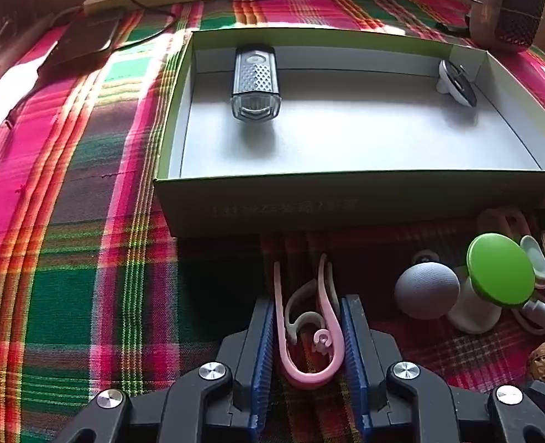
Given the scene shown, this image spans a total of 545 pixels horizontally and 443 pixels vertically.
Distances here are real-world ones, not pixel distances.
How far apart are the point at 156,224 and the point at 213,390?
96 millimetres

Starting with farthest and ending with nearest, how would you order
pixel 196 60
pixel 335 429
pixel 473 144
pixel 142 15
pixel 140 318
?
pixel 142 15
pixel 196 60
pixel 473 144
pixel 140 318
pixel 335 429

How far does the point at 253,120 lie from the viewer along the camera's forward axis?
191 mm

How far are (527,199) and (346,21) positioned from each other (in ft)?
0.88

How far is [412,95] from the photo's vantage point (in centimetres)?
22.2

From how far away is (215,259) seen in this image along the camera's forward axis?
5.64 inches

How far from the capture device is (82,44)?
25.8 centimetres

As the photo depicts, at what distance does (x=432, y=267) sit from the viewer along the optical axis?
11.6cm

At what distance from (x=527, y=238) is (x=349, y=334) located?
102mm

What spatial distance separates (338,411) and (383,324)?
0.04 meters

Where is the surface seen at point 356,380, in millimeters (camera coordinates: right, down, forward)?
(21, 41, 79)

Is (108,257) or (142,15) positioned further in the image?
(142,15)

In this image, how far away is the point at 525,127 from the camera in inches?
7.63

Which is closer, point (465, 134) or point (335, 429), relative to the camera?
point (335, 429)

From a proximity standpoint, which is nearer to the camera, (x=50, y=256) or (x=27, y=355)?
(x=27, y=355)

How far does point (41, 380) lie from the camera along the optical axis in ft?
0.35

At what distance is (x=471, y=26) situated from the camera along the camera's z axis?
309 millimetres

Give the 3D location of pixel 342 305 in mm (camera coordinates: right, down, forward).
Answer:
(23, 28, 111)

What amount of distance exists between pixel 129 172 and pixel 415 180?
14.4 centimetres

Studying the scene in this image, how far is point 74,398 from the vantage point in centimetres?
10.5

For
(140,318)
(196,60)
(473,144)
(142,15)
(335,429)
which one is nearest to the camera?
(335,429)

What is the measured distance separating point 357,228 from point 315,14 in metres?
0.29

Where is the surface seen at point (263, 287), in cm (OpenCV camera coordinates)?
(-0.4, 2.6, 13.6)
